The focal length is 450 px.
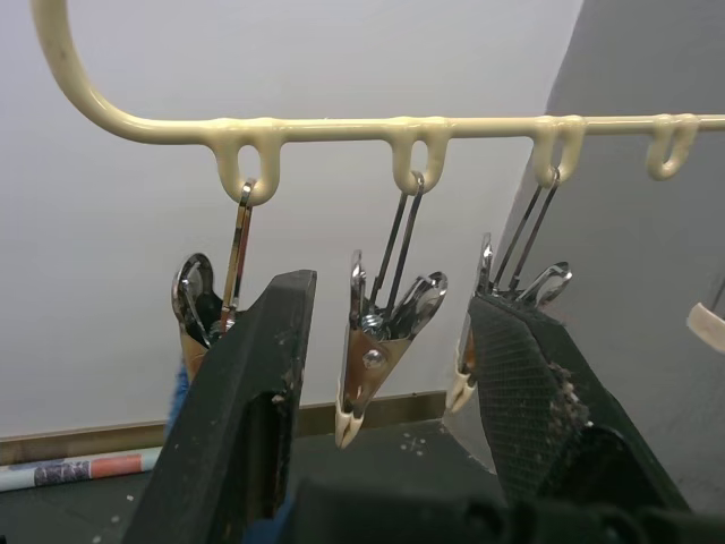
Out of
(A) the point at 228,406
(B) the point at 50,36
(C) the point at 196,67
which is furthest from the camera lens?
(C) the point at 196,67

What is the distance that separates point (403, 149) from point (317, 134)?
33 mm

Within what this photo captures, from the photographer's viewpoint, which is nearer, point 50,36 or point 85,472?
point 50,36

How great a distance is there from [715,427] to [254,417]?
2.760 feet

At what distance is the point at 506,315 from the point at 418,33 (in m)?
0.72

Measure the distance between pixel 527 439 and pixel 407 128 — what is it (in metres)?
0.12

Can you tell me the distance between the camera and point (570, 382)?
6.8 cm

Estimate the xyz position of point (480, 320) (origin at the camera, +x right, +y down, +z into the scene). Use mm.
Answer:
(27, 11, 100)

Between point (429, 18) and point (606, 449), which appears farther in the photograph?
point (429, 18)

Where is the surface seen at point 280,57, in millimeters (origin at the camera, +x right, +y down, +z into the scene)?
(-117, -308, 654)

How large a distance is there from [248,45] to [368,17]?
183 millimetres

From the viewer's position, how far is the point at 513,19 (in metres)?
0.74

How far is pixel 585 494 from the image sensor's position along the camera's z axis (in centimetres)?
6.5

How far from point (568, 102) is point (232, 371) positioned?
88.0 centimetres

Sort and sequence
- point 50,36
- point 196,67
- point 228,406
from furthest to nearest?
1. point 196,67
2. point 50,36
3. point 228,406

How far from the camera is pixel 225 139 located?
14.7cm

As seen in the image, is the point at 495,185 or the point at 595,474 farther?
the point at 495,185

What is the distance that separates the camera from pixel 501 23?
2.427 feet

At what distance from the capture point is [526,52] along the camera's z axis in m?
0.78

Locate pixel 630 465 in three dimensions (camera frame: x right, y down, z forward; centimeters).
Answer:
(3.7, 2.7, 6.0)

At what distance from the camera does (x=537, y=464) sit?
69 millimetres

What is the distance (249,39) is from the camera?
0.63m

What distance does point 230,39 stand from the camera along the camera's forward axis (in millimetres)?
626
